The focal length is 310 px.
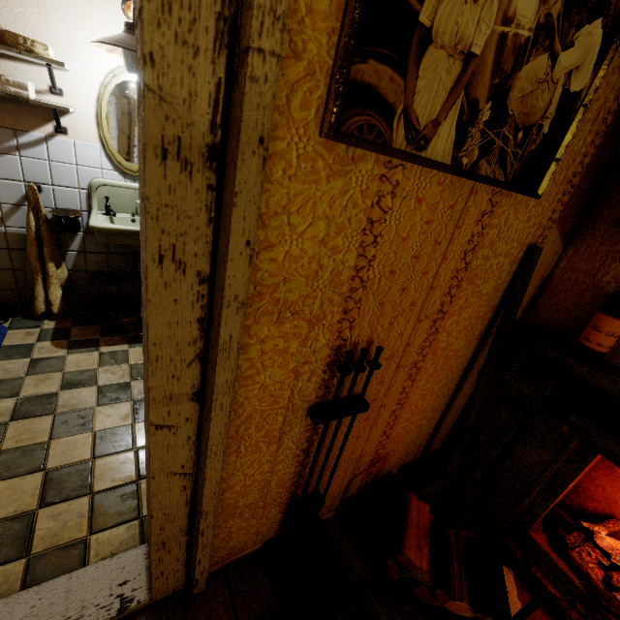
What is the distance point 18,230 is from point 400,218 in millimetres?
3163

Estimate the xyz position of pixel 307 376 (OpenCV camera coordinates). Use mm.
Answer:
(-8, 227, 1062)

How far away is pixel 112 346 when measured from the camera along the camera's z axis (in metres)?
2.61

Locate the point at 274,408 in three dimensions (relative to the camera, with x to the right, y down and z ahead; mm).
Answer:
(-121, 336, 1061)

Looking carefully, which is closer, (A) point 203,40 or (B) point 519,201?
(A) point 203,40

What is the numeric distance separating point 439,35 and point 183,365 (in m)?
0.98

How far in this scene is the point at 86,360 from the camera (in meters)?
2.40

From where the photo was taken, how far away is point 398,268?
102 centimetres

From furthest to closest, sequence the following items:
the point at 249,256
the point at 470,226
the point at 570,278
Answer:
the point at 570,278 → the point at 470,226 → the point at 249,256

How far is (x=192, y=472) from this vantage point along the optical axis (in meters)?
1.00

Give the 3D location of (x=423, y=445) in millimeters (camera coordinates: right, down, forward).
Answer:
(696, 827, 1896)

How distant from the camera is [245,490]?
1220mm

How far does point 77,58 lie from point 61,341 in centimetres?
213

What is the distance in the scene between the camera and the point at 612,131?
122 centimetres

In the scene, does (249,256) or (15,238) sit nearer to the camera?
(249,256)

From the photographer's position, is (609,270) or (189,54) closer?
(189,54)

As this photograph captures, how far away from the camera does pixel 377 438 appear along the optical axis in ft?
5.08

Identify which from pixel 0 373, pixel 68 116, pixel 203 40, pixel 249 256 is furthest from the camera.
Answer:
pixel 68 116

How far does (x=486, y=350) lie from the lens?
1656mm

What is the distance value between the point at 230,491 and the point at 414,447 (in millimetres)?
1141

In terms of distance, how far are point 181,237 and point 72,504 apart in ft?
5.53

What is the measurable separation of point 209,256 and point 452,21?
76cm

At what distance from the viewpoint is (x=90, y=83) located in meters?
2.35
